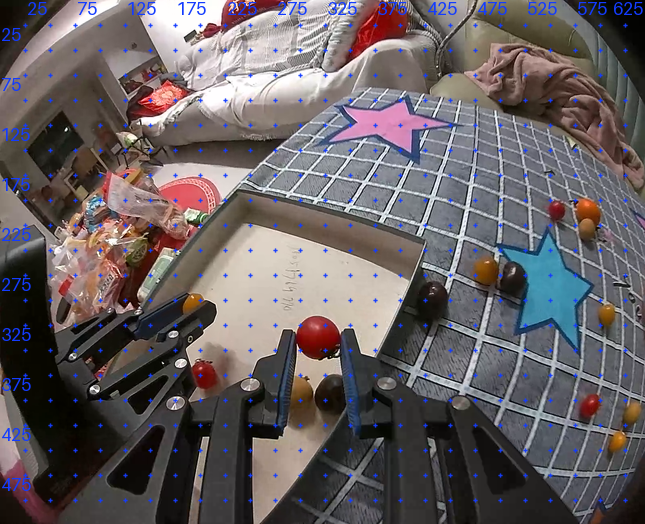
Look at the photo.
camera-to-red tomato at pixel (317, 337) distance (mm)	113
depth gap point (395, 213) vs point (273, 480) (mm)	98
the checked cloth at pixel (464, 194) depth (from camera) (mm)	224
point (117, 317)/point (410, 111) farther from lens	point (410, 111)
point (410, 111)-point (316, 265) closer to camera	point (316, 265)
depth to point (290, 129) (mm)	1030
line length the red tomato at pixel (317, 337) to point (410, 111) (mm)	426
